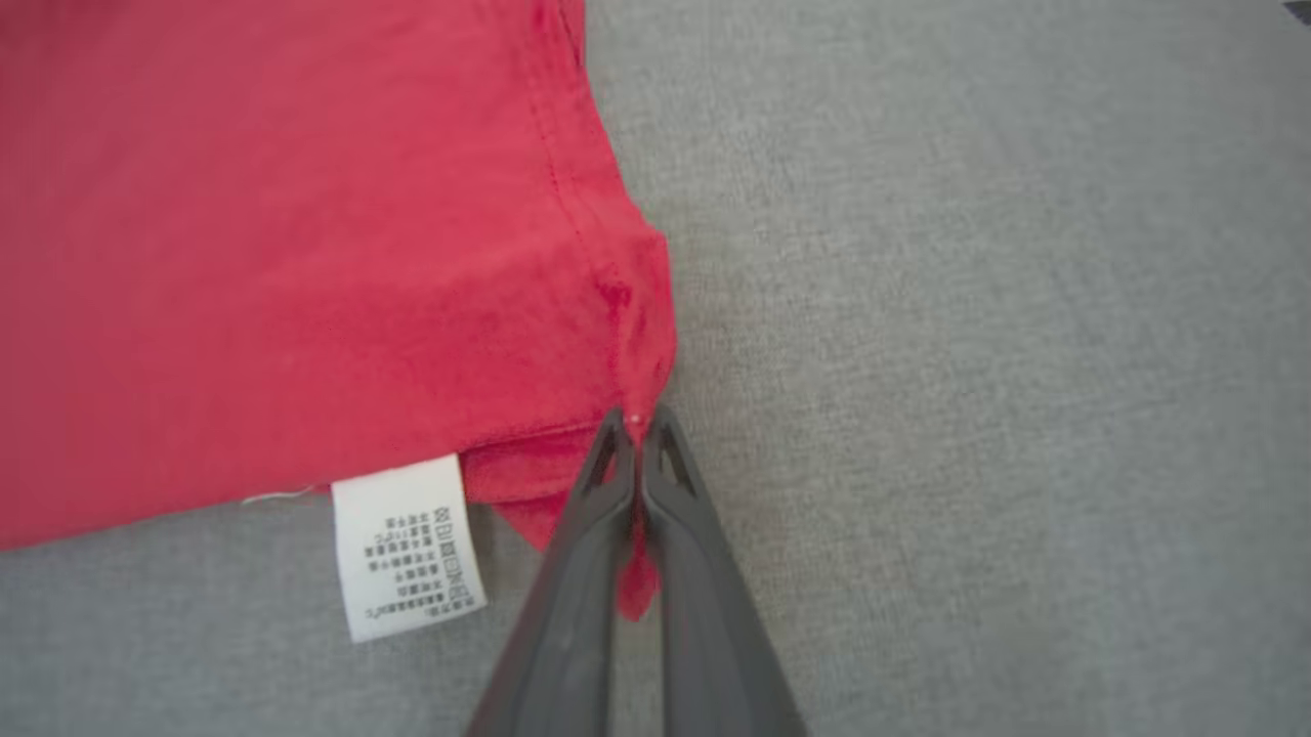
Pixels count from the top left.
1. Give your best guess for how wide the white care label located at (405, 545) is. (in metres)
Probably around 0.027 m.
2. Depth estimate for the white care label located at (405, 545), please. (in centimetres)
I'd say 10.0 cm.
